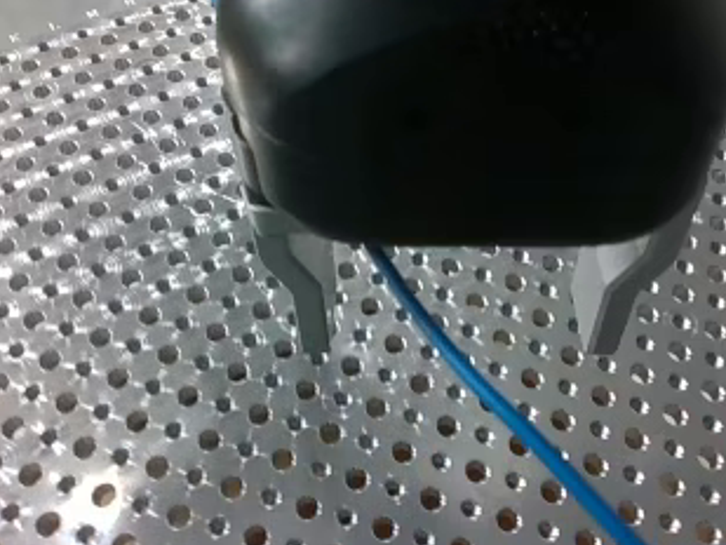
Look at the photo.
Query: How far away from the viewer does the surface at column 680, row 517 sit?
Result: Somewhere near 25.1 centimeters.
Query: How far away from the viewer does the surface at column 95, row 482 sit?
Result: Somewhere near 26.1 centimeters.
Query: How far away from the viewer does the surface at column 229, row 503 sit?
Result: Somewhere near 25.6 centimeters.
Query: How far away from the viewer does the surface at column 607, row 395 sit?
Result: Somewhere near 27.9 centimeters.
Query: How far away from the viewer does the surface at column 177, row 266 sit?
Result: Somewhere near 30.8 centimeters.
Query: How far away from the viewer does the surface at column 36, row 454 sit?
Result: Somewhere near 26.6 centimeters.
